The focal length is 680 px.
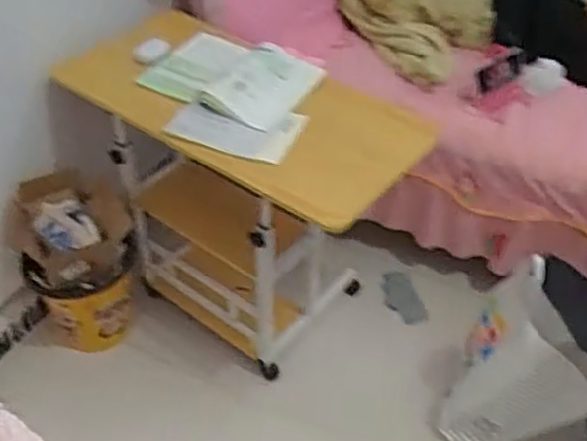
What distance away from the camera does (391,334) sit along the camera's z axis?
5.971ft

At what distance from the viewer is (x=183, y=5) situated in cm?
185.7

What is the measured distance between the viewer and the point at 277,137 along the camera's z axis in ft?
4.480

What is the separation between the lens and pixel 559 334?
1.376 meters

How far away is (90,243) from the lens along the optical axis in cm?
155.5

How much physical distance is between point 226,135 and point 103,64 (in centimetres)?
35.9

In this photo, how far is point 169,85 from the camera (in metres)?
1.504

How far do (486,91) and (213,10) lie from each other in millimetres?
751

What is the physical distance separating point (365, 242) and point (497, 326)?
0.666 m

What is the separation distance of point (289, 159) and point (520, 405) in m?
0.745

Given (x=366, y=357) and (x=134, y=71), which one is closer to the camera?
(x=134, y=71)

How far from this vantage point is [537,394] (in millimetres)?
1446

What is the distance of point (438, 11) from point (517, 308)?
1010 millimetres

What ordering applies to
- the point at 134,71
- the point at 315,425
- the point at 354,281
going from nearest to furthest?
the point at 134,71 < the point at 315,425 < the point at 354,281

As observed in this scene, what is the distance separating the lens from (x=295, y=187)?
1259 mm

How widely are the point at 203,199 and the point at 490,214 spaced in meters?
0.774

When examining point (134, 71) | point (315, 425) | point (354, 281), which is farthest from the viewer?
point (354, 281)

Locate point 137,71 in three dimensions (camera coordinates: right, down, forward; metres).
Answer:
(-0.348, -0.330, 1.532)

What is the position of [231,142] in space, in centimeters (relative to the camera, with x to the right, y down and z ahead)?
(-12.4, -15.6, 136.5)

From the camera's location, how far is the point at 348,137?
140.1cm

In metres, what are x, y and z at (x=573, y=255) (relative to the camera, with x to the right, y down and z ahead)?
(0.722, 0.089, 1.755)

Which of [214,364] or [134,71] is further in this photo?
[214,364]

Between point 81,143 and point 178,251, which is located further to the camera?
point 178,251
